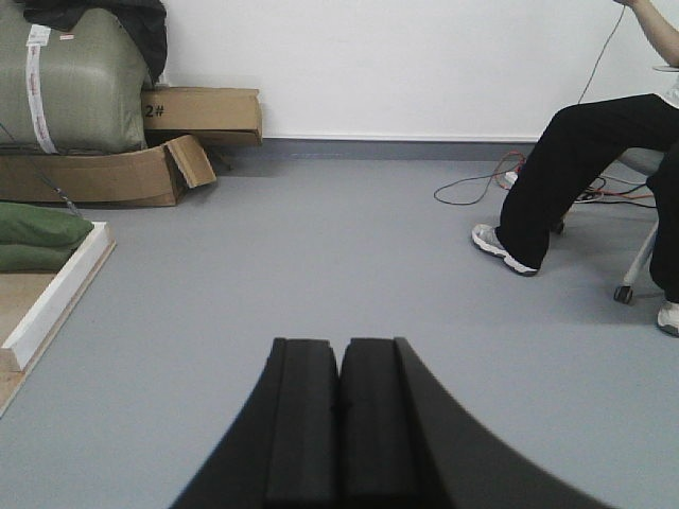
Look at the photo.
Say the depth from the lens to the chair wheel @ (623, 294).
Roughly 1.69 m from the viewpoint.
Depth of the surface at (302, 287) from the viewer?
Roughly 1.72 m from the viewpoint.
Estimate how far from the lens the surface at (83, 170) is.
Roughly 2.07 m from the viewpoint.
